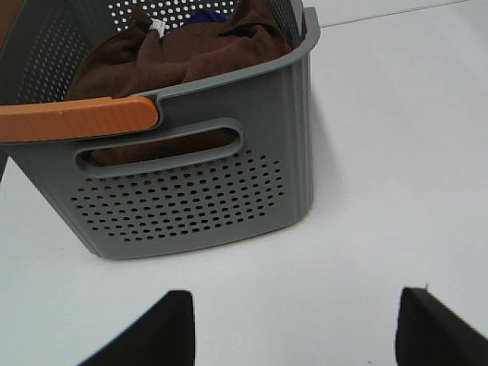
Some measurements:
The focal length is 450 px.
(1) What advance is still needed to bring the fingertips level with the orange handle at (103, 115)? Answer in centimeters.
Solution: 19.5
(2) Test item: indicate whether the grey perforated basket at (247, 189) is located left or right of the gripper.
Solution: left
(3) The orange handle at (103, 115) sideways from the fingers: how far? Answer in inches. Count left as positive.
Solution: 4.7
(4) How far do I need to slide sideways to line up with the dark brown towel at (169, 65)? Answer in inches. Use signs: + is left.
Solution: 4.1
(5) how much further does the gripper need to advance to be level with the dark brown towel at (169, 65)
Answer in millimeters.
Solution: 321
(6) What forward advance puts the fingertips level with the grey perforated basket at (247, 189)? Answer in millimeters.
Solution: 270
